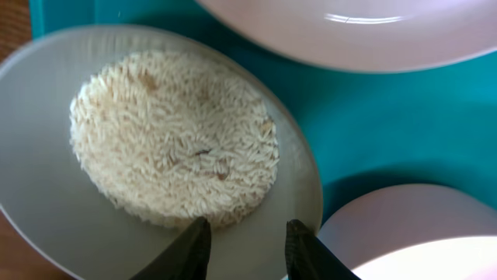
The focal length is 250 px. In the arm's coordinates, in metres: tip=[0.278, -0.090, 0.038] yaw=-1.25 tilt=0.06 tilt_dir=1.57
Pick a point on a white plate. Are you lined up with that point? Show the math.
White plate: pixel (352, 35)
Going straight down, the gripper lands at: (251, 182)
Error right in the image ≈ 0.037 m
Error up in the image ≈ 0.068 m
Image right, in the arm's axes = (cos(yaw), sin(yaw)) = (cos(-1.25), sin(-1.25)) = (0.315, -0.949)
Image up, in the arm's axes = (-sin(yaw), cos(yaw)) = (0.949, 0.315)
Move = error right × image right + error up × image up = 0.037 × (0.315, -0.949) + 0.068 × (0.949, 0.315) = (0.076, -0.014) m
New position = tip + move = (0.278, -0.090) + (0.076, -0.014) = (0.354, -0.104) m
Length of the move = √(0.076² + (-0.014)²) = 0.077 m
Lined up (within 0.02 m)? 0.077 ≥ 0.02, so no
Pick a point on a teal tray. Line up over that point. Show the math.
Teal tray: pixel (399, 128)
Going straight down, the gripper lands at: (251, 182)
Error right in the image ≈ 0.070 m
Error up in the image ≈ 0.026 m
Image right, in the arm's axes = (cos(yaw), sin(yaw)) = (cos(-1.25), sin(-1.25)) = (0.315, -0.949)
Image up, in the arm's axes = (-sin(yaw), cos(yaw)) = (0.949, 0.315)
Move = error right × image right + error up × image up = 0.070 × (0.315, -0.949) + 0.026 × (0.949, 0.315) = (0.047, -0.058) m
New position = tip + move = (0.278, -0.090) + (0.047, -0.058) = (0.325, -0.148) m
Length of the move = √(0.047² + (-0.058)²) = 0.075 m
Lined up to begin with (within 0.02 m)? 0.075 ≥ 0.02, so no
